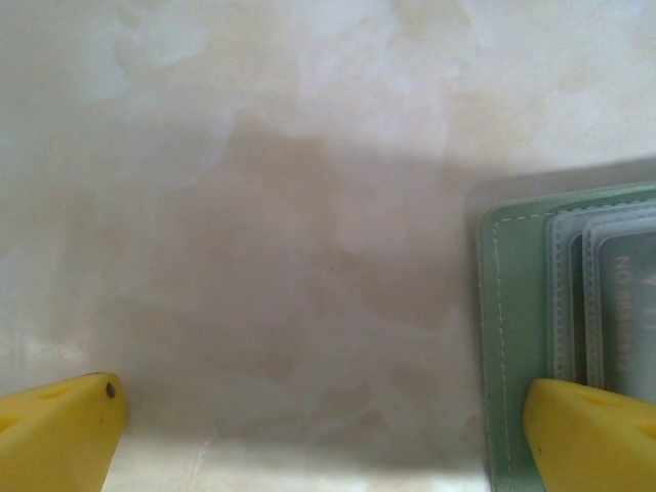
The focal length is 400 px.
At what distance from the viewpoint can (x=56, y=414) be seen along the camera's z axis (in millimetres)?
72

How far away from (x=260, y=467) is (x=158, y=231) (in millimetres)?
63

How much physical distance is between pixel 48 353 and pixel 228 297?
46 millimetres

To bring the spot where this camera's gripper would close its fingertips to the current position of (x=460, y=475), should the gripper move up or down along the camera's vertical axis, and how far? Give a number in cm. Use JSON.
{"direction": "down", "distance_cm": 2.2}

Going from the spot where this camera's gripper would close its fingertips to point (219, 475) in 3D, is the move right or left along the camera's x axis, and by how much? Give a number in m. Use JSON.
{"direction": "left", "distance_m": 0.026}

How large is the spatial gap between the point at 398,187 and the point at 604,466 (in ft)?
0.212

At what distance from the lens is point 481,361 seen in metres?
0.096

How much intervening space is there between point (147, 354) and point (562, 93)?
4.42 inches

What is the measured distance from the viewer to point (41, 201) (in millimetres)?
91

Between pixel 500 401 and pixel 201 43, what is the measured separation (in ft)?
0.350

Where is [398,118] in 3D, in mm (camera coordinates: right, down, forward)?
(17, -29, 89)

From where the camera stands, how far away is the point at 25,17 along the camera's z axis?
0.282 feet

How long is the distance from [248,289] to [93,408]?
40 millimetres

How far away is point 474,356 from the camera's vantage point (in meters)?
0.096

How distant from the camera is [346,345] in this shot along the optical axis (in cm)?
9.6

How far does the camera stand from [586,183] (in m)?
0.091

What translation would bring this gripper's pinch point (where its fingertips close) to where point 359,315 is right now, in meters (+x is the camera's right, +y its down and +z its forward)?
(0.008, -0.019, 0.001)

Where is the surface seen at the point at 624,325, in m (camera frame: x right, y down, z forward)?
(0.065, 0.016, 0.085)

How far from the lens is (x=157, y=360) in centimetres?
9.6

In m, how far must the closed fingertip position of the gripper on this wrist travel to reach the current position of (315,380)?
0.005

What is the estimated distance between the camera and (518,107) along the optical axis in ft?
0.290

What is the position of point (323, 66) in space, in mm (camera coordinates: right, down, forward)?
(0, -40, 87)
